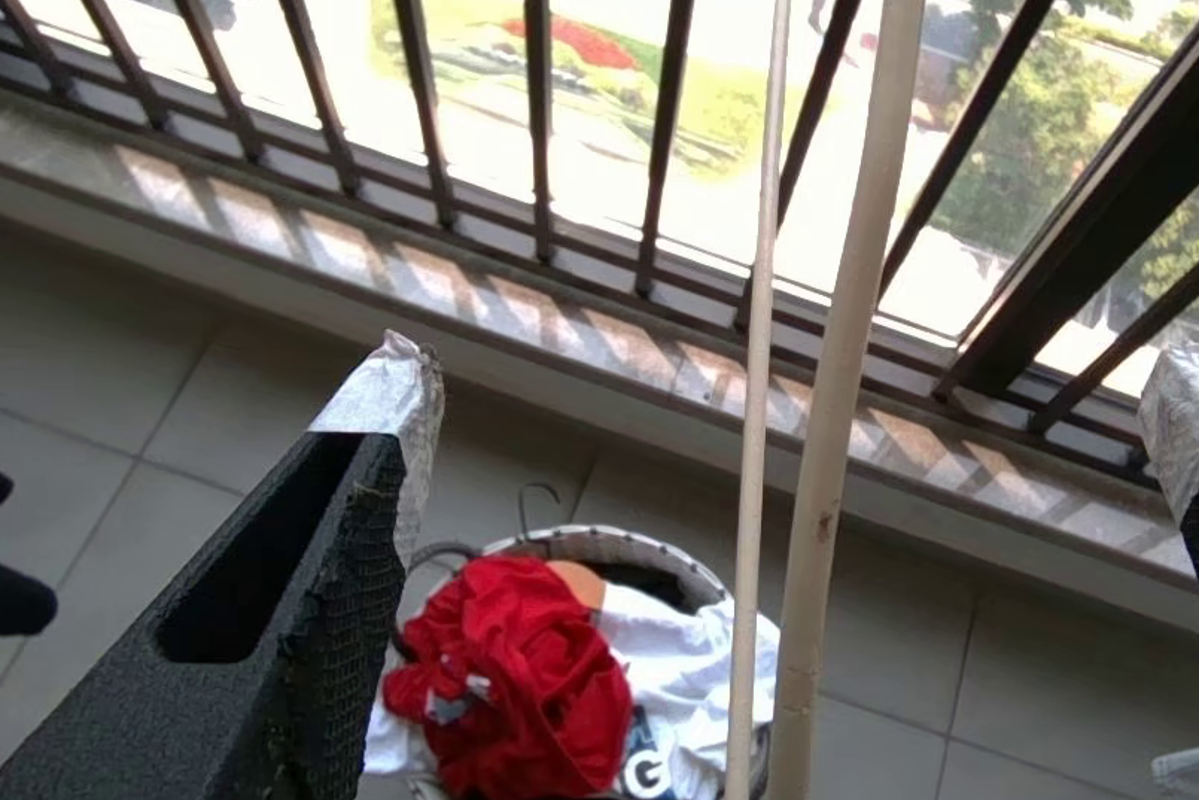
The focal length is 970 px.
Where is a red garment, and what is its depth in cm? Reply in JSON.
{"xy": [526, 747], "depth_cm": 87.9}
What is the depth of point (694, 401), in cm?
119.5
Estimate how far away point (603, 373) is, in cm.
119.5
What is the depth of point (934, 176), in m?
0.862
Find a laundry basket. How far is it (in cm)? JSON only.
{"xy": [572, 541], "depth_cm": 105.2}
